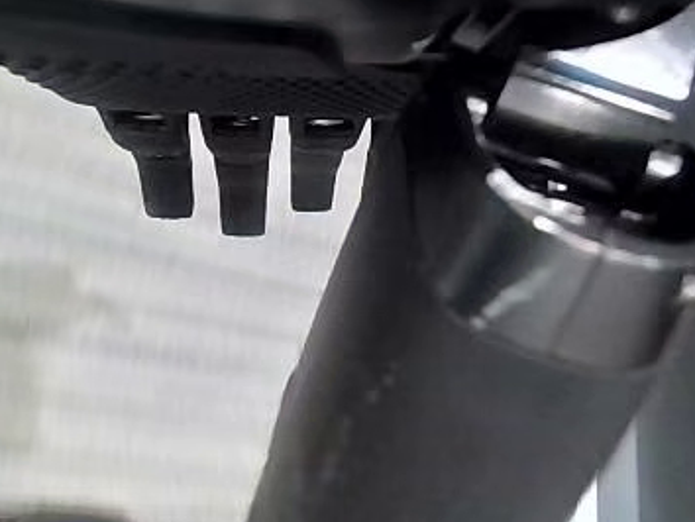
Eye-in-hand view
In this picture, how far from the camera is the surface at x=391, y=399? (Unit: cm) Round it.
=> 8 centimeters
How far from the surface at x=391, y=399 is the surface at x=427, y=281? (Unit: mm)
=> 19 millimeters
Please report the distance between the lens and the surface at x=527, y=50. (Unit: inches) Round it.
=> 3 inches
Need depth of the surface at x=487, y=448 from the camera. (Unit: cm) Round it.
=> 8 centimeters
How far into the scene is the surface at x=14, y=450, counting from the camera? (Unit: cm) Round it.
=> 53 centimeters
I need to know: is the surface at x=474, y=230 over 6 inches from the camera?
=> No
